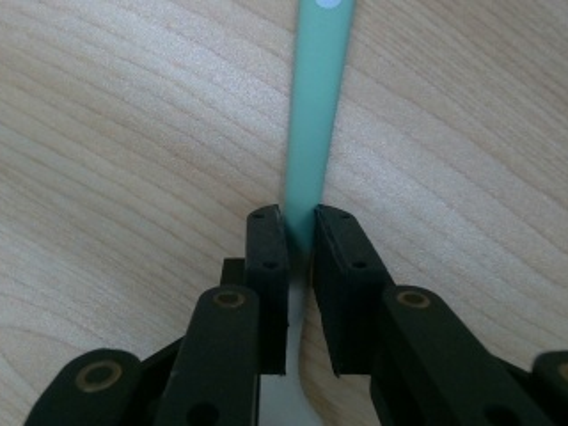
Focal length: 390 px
> Estimate the camera's range to the spot at (416, 75). In centimeters, please. A rough figure will do. Reply in plain English.
Depth: 11 cm.
> Camera distance of the spot at (119, 316)? In centimeters, please. A rough figure will do. Reply in plain English.
Its depth is about 11 cm.
> What's the camera's distance to the spot at (174, 220)? In centimeters, please. A rough figure will do. Reply in plain English.
It's about 11 cm away.
